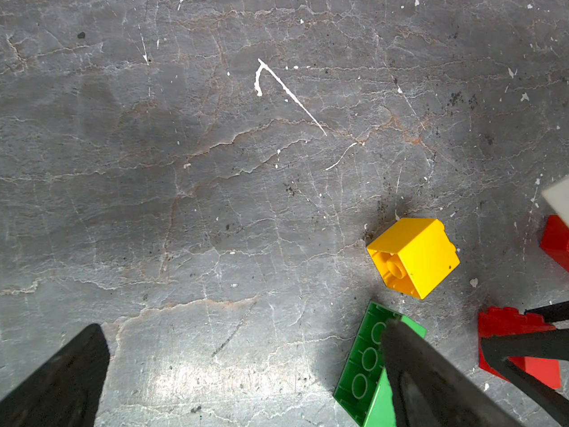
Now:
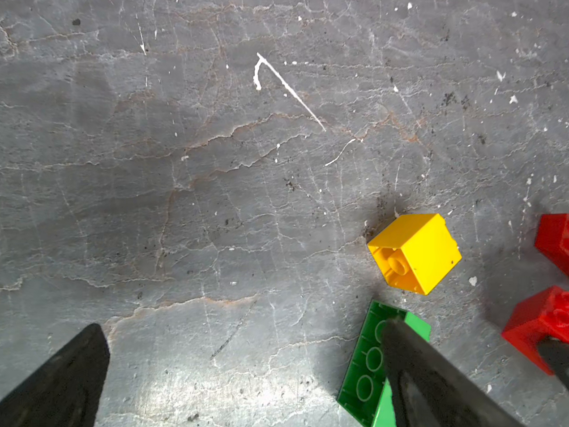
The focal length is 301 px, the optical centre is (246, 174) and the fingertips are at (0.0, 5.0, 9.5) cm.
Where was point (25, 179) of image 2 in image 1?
[37, 189]
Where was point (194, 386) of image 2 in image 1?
[196, 380]
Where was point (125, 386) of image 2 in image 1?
[133, 380]
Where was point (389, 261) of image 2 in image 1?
[388, 264]
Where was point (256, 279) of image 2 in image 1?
[256, 281]
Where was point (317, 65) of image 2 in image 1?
[319, 69]
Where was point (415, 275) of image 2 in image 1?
[412, 280]
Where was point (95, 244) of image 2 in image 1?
[103, 250]
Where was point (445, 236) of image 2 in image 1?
[443, 241]
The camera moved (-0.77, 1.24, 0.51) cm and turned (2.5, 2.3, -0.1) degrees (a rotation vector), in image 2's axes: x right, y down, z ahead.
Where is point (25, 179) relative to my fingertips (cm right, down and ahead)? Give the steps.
In image 1: (37, 189)
Lens distortion: small
Corrected for the turn = (37, 189) rotated by (-2.5, -2.3, 0.1) degrees = (18, 202)
Shift in y = 202 - 179 = 23 px
Pixels from centre = 202 - 174 = 28 px
Depth = (focal length * move down - pixels from centre * move ahead) / shift = (301 * 1.24 - 28 * 0.51) / 23 = (373.24 - 14.28) / 23 = 358.96 / 23 = 15.6 cm
Right of the camera = (x - centre x) * depth / focal length = (25 - 246) * 15.6 / 301 = -11.5 cm
Down from the camera = (y - centre y) * depth / focal length = (179 - 174) * 15.6 / 301 = 0.3 cm
Offset = (right, down, depth) - fingertips = (-11.5, 0.3, 15.6) - (0.0, 5.0, 9.5) = (-11.5, -4.7, 6.1) cm
Between the fingers? no
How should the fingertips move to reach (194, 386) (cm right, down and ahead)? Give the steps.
In image 1: (196, 380)
Lens distortion: small
Corrected for the turn = (196, 380) rotated by (-2.5, -2.3, 0.1) degrees = (181, 401)
Shift in y = 401 - 386 = 15 px
Pixels from centre = 401 - 174 = 227 px
Depth = (focal length * move down - pixels from centre * move ahead) / shift = (301 * 1.24 - 227 * 0.51) / 15 = (373.24 - 115.77) / 15 = 257.47 / 15 = 17.2 cm
Right of the camera: about -3.0 cm
Down from the camera: about 11.4 cm
Offset = (right, down, depth) - fingertips = (-3.0, 11.4, 17.2) - (0.0, 5.0, 9.5) = (-3.0, 6.4, 7.7) cm
Between the fingers? no
